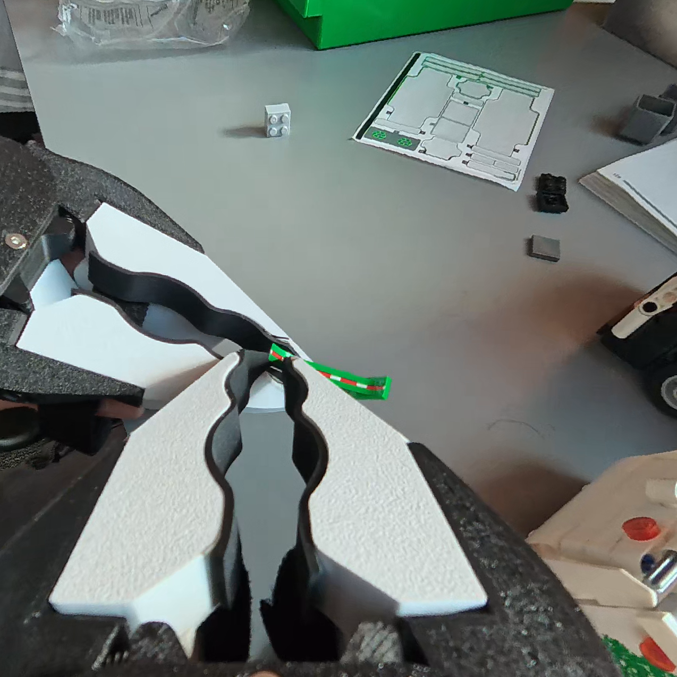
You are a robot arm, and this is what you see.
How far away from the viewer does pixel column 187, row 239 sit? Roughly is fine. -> 16 cm
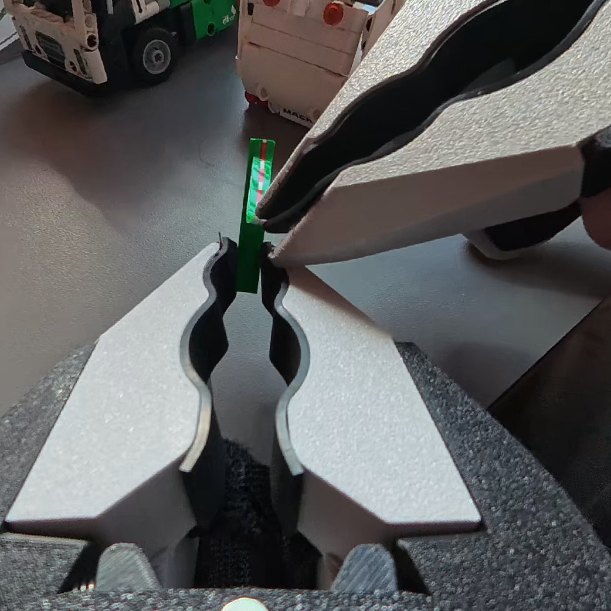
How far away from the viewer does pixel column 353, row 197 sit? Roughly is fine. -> 10 cm
